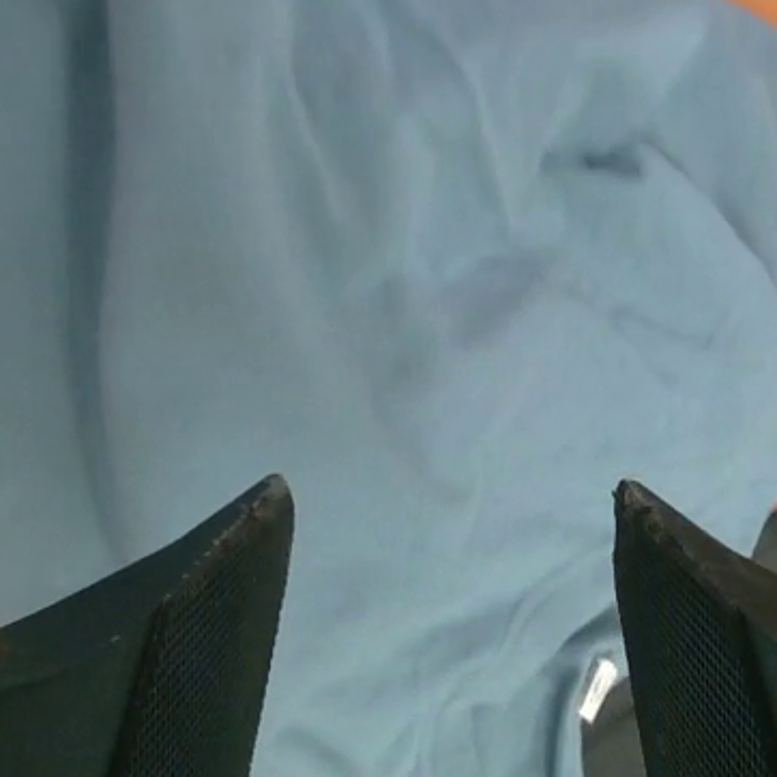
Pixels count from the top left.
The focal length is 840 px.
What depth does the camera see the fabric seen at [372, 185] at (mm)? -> 266 millimeters
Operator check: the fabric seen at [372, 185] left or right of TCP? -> Left
